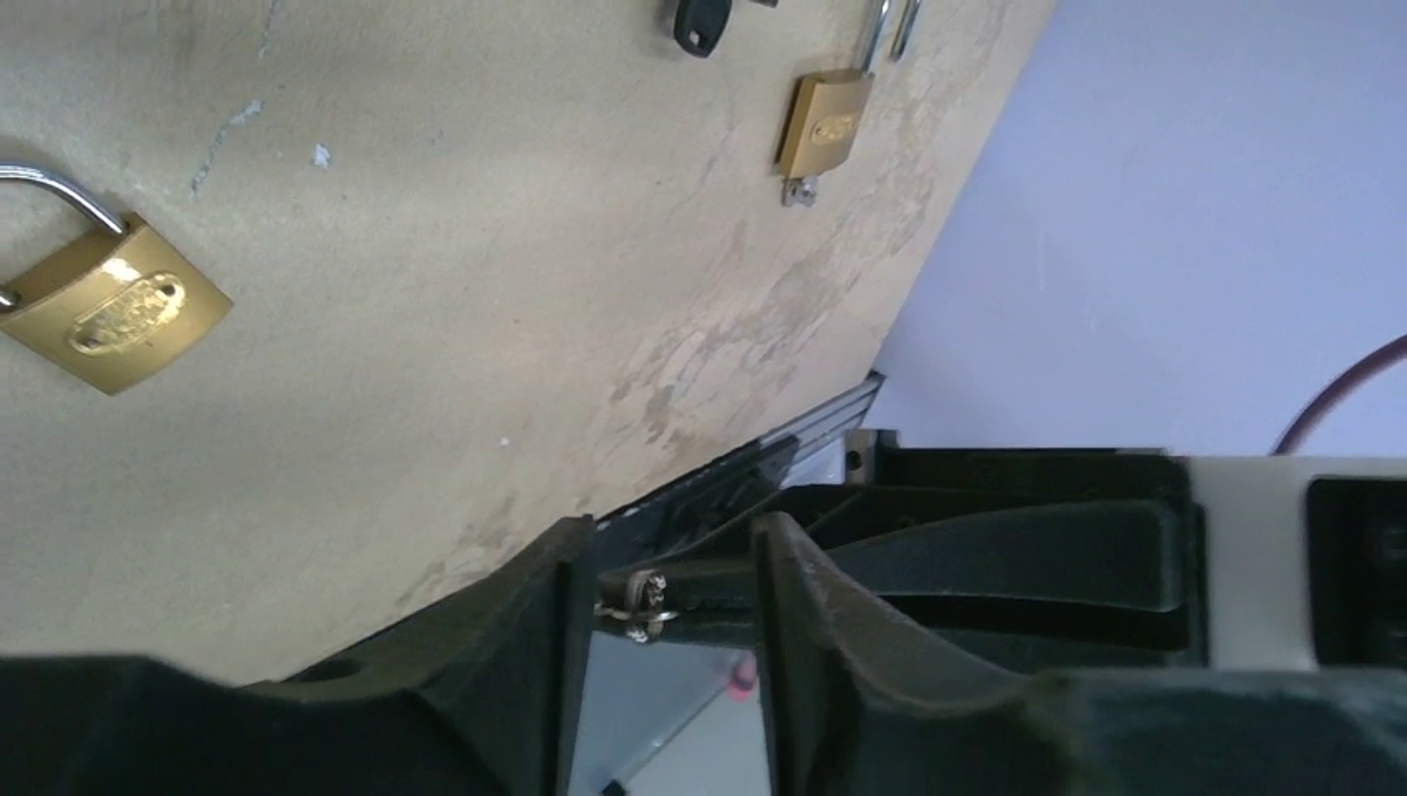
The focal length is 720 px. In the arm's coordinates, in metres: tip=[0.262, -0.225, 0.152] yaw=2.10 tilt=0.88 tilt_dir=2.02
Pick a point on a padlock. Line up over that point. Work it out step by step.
Padlock: at (110, 307)
Spot straight below the gripper: (304, 240)
Error right in the picture ≈ -0.049 m
Error up in the picture ≈ 0.016 m (as if seen from straight overhead; perspective puts the point's pixel below the landing spot)
Picture right, in the arm's axes = (cos(yaw), sin(yaw)) = (cos(2.10), sin(2.10)) = (-0.505, 0.863)
Picture up, in the arm's axes = (-sin(yaw), cos(yaw)) = (-0.863, -0.505)
Move = error right × picture right + error up × picture up = -0.049 × (-0.505, 0.863) + 0.016 × (-0.863, -0.505) = (0.011, -0.050) m
Goal = tip + move = (0.262, -0.225) + (0.011, -0.050) = (0.273, -0.275) m
Distance to move = √(0.011² + (-0.050)²) = 0.051 m
Lined up before moving (within 0.02 m)? 0.051 ≥ 0.02, so no
